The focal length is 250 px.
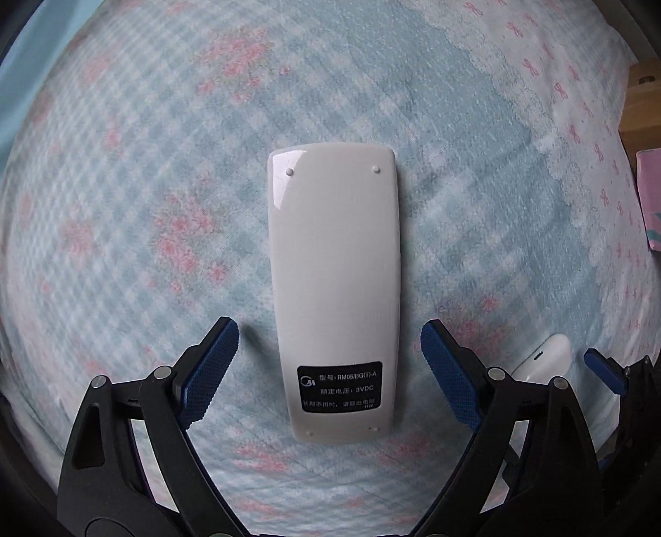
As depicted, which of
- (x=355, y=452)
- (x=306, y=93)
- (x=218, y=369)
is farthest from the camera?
(x=355, y=452)

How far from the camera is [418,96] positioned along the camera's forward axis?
0.110m

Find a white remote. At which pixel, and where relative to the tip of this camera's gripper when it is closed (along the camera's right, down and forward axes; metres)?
(334, 289), offset (0.002, -0.020, -0.027)

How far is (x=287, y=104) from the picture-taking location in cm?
10.9

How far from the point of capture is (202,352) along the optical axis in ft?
0.265

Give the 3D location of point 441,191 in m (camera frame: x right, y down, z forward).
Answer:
(0.054, -0.031, 0.116)

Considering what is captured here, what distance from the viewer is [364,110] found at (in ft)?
0.362

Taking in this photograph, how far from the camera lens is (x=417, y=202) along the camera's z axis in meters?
0.117

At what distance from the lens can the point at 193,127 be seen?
110mm

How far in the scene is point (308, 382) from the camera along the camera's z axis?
107 mm

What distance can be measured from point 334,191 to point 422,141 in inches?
2.17

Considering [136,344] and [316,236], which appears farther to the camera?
[136,344]

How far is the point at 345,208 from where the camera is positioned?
10.1 centimetres

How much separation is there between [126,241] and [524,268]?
238mm

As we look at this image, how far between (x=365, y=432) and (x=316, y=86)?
0.181 meters

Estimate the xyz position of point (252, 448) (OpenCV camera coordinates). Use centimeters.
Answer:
(-5.4, 13.3, 13.0)

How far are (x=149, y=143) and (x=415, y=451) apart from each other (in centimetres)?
26.3
